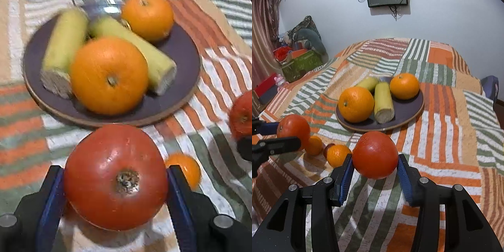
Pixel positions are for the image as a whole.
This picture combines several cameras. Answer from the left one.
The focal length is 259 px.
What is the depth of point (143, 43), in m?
0.253
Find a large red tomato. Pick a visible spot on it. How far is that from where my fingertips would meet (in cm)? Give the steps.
Where the fingertips would meet: at (117, 173), depth ≈ 13.1 cm
Large red tomato: at (115, 176), depth ≈ 9.7 cm
Forward = object depth - fingertip depth = 9.7 - 13.1 = -3.4 cm
Right of the fingertips ≈ -0.1 cm
Down from the fingertips ≈ -0.8 cm
Straight-line distance = √(forward² + right² + down²) = √((-3.4)² + (-0.1)² + (-0.8)²) = 3.5 cm
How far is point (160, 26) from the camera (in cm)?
27.6
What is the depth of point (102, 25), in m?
0.272
